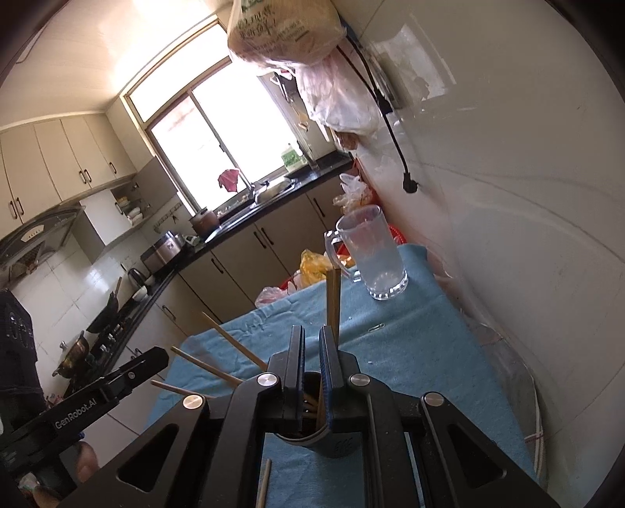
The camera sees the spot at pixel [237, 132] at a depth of 5.5 feet.
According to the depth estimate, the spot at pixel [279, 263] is 5.2 feet from the camera.
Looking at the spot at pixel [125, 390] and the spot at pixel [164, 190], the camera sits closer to the spot at pixel [125, 390].
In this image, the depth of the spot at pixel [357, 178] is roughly 3.5 feet.
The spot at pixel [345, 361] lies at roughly 0.3 feet from the camera.
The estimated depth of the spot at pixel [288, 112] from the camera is 5.0 feet.
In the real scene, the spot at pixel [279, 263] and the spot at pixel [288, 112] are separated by 3.8 feet, point to point.
